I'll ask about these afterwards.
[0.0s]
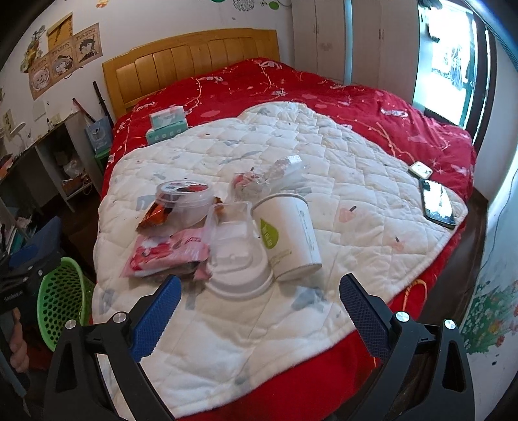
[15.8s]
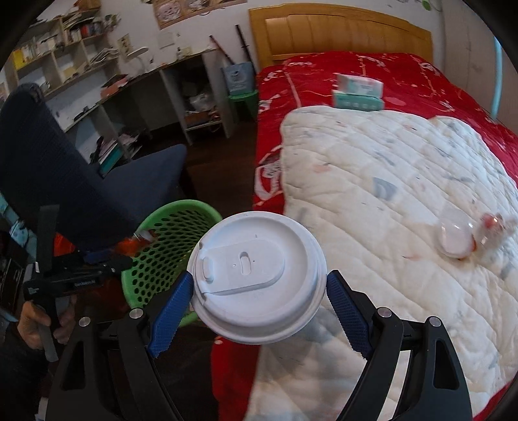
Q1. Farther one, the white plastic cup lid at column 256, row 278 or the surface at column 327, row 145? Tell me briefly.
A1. The surface at column 327, row 145, it's more distant.

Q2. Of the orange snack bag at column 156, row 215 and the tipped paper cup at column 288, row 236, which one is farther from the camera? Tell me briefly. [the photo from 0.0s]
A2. The orange snack bag, I'd say.

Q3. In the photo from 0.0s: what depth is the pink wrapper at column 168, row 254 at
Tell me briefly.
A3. It's roughly 22.5 cm from the lens.

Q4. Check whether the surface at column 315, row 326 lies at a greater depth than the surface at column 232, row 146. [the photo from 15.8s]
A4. no

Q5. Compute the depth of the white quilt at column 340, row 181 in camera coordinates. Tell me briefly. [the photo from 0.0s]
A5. 35.4 cm or so.

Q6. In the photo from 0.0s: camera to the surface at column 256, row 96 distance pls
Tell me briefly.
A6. Looks like 94.2 cm.

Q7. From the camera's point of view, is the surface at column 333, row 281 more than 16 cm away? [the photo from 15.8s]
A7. no

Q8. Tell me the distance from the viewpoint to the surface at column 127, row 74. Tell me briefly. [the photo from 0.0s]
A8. Estimated at 106.4 cm.

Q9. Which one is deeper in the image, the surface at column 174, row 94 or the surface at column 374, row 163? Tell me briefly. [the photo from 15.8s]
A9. Farther: the surface at column 174, row 94

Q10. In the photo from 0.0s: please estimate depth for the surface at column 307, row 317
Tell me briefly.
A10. Looks like 19.2 cm.

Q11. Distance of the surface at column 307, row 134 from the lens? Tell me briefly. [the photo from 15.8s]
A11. About 37.9 cm.

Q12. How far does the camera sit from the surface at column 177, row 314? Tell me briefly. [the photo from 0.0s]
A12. Close to 19.4 cm.

